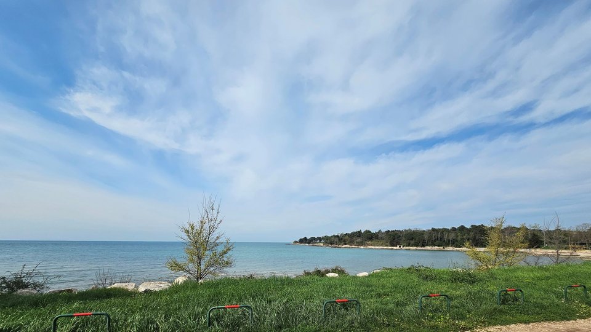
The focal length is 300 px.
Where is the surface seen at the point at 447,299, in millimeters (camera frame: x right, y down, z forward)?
(4676, 4107, 9234)

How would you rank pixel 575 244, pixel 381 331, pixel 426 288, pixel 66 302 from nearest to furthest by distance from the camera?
pixel 381 331
pixel 66 302
pixel 426 288
pixel 575 244

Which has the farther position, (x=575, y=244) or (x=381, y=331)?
(x=575, y=244)

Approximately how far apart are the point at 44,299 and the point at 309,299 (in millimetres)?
8992

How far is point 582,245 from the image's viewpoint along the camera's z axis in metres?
71.9

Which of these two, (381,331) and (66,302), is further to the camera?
(66,302)

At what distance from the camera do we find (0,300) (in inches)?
388

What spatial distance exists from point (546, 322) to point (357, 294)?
5.68 metres

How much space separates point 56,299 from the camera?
1036cm

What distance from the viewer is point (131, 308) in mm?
8148

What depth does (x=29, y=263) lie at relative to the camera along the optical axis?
43000 mm

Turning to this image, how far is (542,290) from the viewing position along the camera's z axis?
12.0 meters

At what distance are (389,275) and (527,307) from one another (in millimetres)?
8948

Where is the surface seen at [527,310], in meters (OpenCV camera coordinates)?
(6.89, 4.31, 8.91)

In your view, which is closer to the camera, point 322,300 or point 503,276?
point 322,300

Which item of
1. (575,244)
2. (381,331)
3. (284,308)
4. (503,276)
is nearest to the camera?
(381,331)

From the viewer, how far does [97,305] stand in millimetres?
8672

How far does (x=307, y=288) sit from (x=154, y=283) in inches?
365

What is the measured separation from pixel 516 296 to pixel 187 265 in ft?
52.8

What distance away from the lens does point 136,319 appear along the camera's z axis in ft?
21.8

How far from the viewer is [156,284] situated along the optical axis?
16188 mm

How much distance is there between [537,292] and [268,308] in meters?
10.7

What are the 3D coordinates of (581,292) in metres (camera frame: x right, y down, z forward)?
(10.90, 4.85, 11.42)
